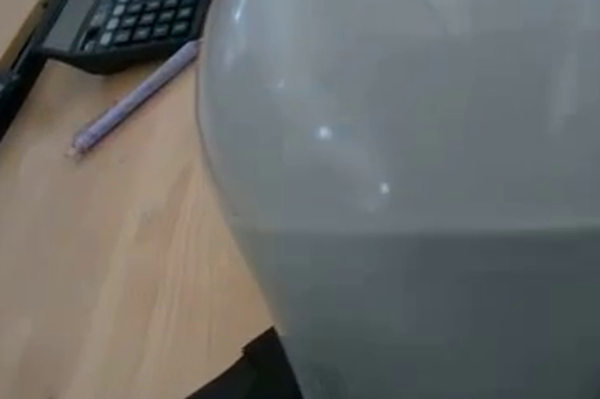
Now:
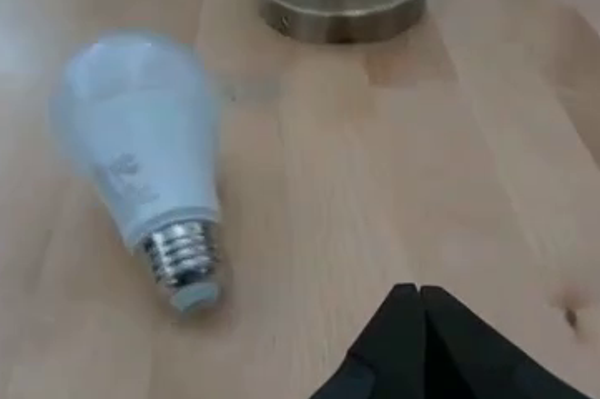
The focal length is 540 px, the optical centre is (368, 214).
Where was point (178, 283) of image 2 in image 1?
out of view
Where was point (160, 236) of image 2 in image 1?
out of view
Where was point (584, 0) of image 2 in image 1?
out of view
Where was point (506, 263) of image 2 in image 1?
out of view
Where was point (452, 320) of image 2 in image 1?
on the gripper
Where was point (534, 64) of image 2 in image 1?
out of view
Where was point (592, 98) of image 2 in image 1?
out of view
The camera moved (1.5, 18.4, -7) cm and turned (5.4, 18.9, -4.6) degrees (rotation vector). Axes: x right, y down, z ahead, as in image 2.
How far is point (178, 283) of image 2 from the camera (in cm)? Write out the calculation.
Match in image 1: out of view, so can't triangulate
Depth ≈ 16.0 cm
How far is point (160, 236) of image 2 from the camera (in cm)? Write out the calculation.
Match in image 1: out of view, so can't triangulate
Depth ≈ 16.0 cm
